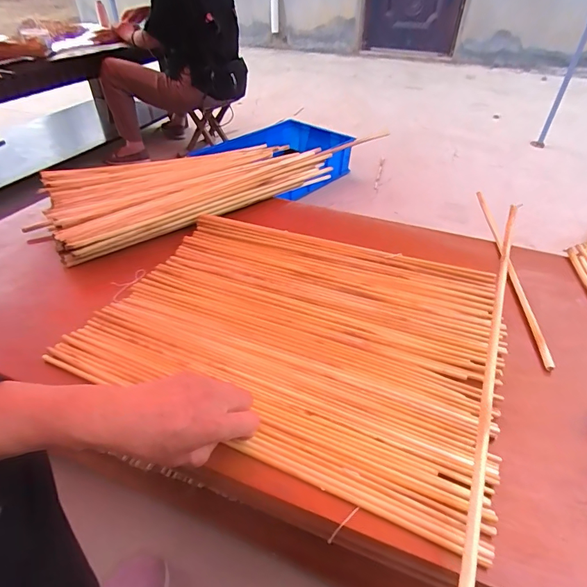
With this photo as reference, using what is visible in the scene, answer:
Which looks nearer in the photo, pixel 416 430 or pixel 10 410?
pixel 10 410

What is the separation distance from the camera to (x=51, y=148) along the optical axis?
1.971m

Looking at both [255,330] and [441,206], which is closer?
[255,330]

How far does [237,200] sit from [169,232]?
0.158 metres

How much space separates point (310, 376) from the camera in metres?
0.479

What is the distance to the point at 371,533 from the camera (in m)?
0.344

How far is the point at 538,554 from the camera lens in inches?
13.08

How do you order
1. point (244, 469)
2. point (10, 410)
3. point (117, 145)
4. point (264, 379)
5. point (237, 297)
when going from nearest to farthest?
point (10, 410)
point (244, 469)
point (264, 379)
point (237, 297)
point (117, 145)

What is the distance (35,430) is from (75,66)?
1.768 m

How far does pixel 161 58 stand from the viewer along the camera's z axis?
6.502 ft

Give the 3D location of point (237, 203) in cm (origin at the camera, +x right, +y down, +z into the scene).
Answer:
(-11.5, -18.7, 80.7)

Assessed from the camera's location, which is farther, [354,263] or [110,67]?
[110,67]

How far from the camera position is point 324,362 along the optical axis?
0.499 metres

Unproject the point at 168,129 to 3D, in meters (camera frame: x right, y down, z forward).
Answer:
(-0.762, -0.998, 2.374)

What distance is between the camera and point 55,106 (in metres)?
2.190

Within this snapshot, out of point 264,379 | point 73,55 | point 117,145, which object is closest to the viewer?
point 264,379

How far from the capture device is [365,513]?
35.6 centimetres

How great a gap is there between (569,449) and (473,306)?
222 millimetres

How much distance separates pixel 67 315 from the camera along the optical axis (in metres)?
0.577

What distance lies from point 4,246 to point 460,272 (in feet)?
2.628

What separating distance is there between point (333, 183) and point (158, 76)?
3.006 feet

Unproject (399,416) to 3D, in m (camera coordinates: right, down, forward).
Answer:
(0.119, 0.138, 0.436)

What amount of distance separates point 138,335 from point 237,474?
247mm
